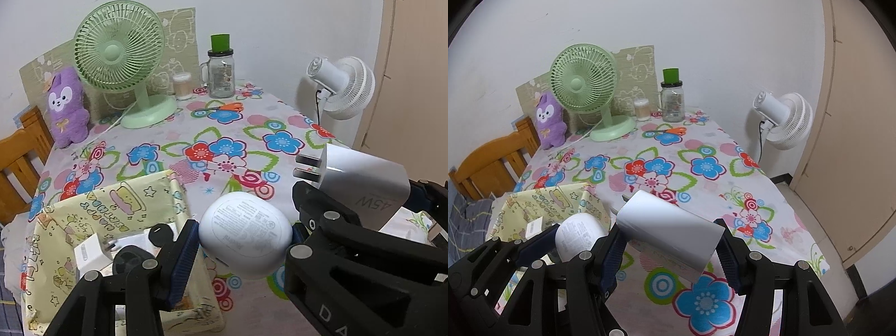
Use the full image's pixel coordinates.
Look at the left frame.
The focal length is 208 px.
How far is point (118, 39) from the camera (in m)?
0.292
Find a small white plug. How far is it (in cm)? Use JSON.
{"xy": [90, 254], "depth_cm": 18.5}
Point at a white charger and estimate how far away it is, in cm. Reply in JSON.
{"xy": [359, 185], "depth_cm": 9.7}
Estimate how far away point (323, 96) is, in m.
0.749
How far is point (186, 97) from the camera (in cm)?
58.6
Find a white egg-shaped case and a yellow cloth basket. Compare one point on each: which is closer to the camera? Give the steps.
White egg-shaped case: at (245, 234), depth ≈ 10.4 cm
Yellow cloth basket: at (117, 205), depth ≈ 20.6 cm
Compare the depths: 10.4 < 20.6
Answer: white egg-shaped case
